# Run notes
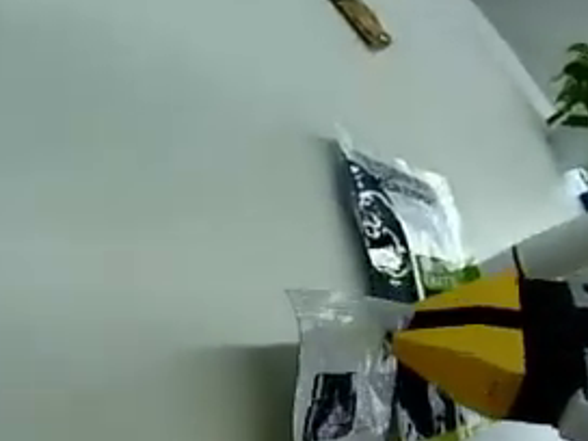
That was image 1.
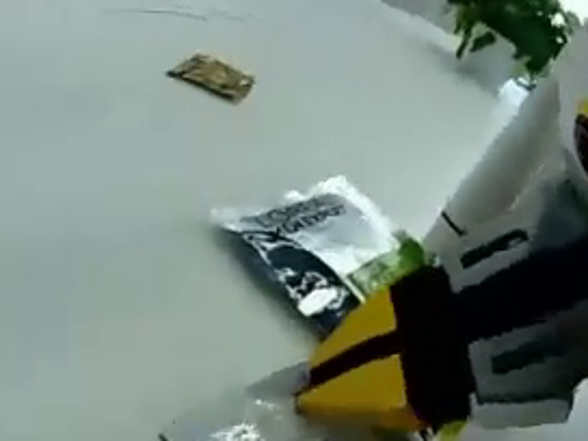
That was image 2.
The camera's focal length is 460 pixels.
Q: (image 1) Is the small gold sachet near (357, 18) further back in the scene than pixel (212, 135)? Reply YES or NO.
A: YES.
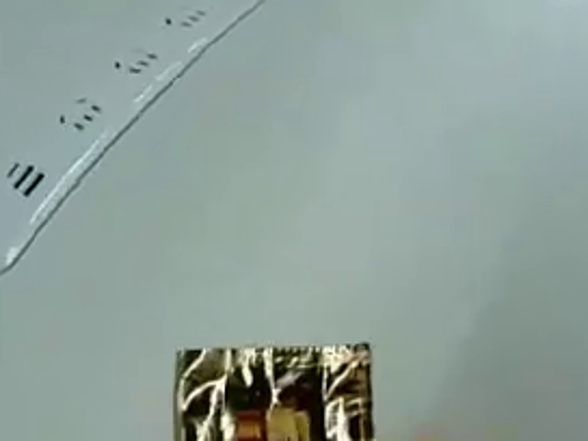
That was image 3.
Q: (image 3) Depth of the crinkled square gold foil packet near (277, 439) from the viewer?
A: Looks like 11.5 centimetres.
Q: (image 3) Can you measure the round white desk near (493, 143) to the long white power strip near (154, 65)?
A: Straight line: 17.0 centimetres.
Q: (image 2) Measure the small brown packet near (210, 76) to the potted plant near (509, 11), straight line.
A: Best guess: 82.3 centimetres.
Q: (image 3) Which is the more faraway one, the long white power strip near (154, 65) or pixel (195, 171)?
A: The long white power strip near (154, 65), it's more distant.
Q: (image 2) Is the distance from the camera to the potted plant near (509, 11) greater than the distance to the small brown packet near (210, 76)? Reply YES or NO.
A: YES.
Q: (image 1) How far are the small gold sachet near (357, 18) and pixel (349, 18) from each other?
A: I'd say 1.4 centimetres.
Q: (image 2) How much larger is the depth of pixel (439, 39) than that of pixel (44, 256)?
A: 108.3 centimetres more distance.
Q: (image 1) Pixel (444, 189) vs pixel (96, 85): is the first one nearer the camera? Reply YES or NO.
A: NO.
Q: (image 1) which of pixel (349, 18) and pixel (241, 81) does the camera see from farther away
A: Pixel (349, 18).
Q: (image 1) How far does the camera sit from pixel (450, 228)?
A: Approximately 27.1 centimetres.
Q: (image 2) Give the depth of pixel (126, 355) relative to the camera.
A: Close to 15.7 centimetres.
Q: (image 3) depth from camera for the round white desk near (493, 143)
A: I'd say 18.1 centimetres.
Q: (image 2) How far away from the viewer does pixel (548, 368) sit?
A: 11.6 centimetres from the camera.
